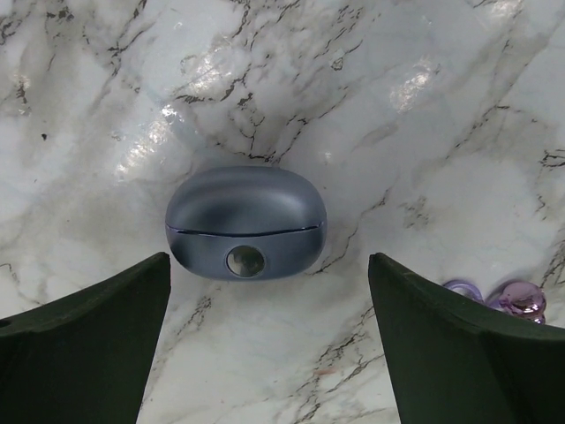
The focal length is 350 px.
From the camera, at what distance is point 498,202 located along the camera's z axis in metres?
0.154

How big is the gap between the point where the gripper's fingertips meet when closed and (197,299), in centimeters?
5.1

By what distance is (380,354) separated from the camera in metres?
0.193

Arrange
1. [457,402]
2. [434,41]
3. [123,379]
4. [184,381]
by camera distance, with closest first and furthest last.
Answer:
1. [457,402]
2. [123,379]
3. [434,41]
4. [184,381]

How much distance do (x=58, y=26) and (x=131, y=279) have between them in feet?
0.308

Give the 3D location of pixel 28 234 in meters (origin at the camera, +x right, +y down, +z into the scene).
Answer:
(-0.118, 0.008, 0.157)

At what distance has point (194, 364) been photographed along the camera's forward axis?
194 millimetres

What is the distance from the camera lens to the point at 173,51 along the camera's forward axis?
126 millimetres

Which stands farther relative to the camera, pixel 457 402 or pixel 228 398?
pixel 228 398

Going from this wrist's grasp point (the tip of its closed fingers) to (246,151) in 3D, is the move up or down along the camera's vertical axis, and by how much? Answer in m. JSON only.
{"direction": "up", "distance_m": 0.045}

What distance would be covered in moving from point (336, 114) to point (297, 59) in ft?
0.083

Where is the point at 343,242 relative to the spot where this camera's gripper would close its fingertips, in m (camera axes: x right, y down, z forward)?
(0.034, -0.007, 0.012)

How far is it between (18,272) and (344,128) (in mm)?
168

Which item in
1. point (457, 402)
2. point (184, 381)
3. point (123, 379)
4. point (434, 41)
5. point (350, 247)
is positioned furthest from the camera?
point (184, 381)

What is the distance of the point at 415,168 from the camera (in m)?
0.146

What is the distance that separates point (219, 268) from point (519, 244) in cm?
14.1

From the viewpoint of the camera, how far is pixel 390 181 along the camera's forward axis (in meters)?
0.149

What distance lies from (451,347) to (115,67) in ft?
0.463

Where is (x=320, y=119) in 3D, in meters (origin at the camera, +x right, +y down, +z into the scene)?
(0.014, -0.038, 0.137)

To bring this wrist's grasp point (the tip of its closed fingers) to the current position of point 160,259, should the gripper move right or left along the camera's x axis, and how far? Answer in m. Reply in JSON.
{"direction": "left", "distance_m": 0.043}

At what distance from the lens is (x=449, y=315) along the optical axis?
81 mm

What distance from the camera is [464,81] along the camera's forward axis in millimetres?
132

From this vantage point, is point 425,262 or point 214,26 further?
point 425,262

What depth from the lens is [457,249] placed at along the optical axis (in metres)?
0.164

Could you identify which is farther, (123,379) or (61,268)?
(61,268)

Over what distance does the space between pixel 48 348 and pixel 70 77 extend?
4.08 inches

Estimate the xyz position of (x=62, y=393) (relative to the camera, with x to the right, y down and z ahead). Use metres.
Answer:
(-0.049, 0.039, 0.075)
